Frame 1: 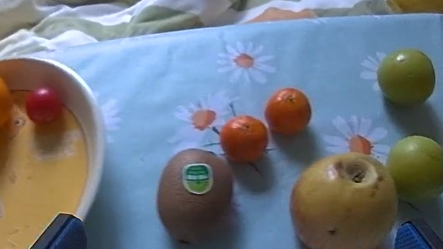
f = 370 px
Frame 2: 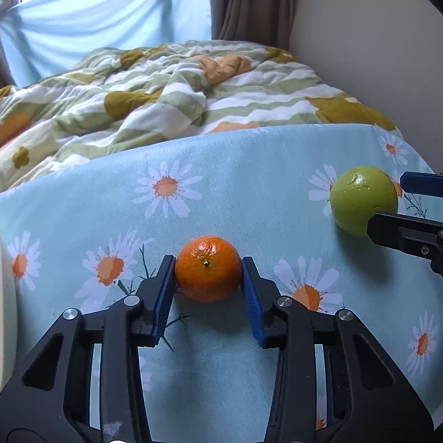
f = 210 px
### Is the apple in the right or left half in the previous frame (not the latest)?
Right.

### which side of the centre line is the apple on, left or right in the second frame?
Right.

